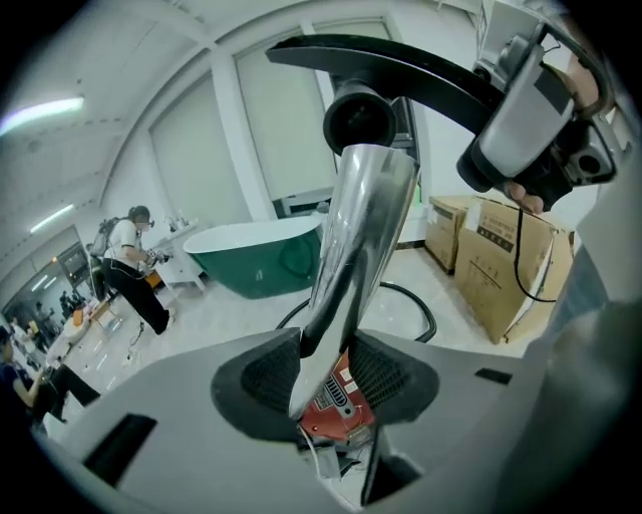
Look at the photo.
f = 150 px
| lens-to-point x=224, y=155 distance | 1.39 m. |
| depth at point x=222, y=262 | 1.02 m. |
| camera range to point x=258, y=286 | 1.21 m. |
